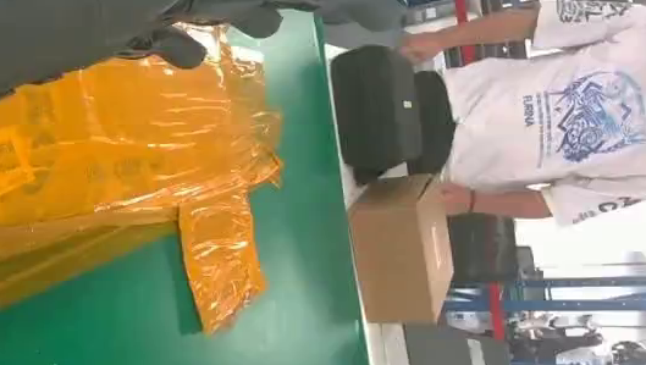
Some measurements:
- Nearer to camera: the cardboard box at (x=403, y=250), or the white shirt at (x=592, y=115)?
A) the white shirt
B) the cardboard box
- B)
- Nearer to camera: point (x=620, y=108), or point (x=53, y=315)?
A) point (x=620, y=108)
B) point (x=53, y=315)
- B)
- Nearer to camera: point (x=375, y=282), or point (x=520, y=143)?
A) point (x=375, y=282)
B) point (x=520, y=143)
- A)
- I'd like the distance from the camera to point (x=586, y=126).
A) 838 millimetres
B) 1216 millimetres
- B)
- Less than 700 millimetres between the lens and point (x=630, y=78)?
A) No
B) Yes
- A)
- The white shirt at (x=592, y=115) from point (x=577, y=198), distance?
A) 37 millimetres
B) 115 millimetres
C) 66 millimetres
D) 201 millimetres
- D)
- Give me the depth of point (x=577, y=198).
A) 2560 millimetres
B) 1280 millimetres
C) 5119 millimetres
D) 10239 millimetres
- B)
